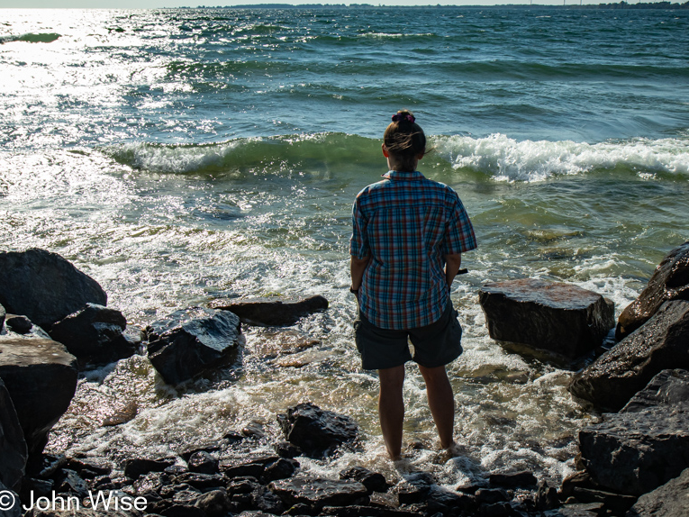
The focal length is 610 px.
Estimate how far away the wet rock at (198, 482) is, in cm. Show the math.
Edge pixels: (170, 479), (226, 483)
Actual size ~ 29.6 cm
Apparent size = sqrt((226 - 170)**2 + (483 - 479)**2) = 56 px
Depth = focal length * actual size / apparent size = 610 * 29.6 / 56 = 322.4 cm
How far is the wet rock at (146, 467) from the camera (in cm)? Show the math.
Edge pixels: (124, 463), (175, 462)
Actual size ~ 27.6 cm
Apparent size = sqrt((175 - 124)**2 + (463 - 462)**2) = 51 px
Depth = focal length * actual size / apparent size = 610 * 27.6 / 51 = 330.1 cm
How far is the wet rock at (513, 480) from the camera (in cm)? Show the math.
Edge pixels: (489, 480), (537, 479)
Actual size ~ 26.1 cm
Apparent size = sqrt((537 - 489)**2 + (480 - 479)**2) = 48 px
Depth = focal length * actual size / apparent size = 610 * 26.1 / 48 = 331.7 cm
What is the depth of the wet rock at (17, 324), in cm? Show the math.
Edge pixels: (5, 324), (32, 324)
Actual size ~ 18.8 cm
Apparent size = 32 - 5 = 27 px
Depth = focal length * actual size / apparent size = 610 * 18.8 / 27 = 424.7 cm
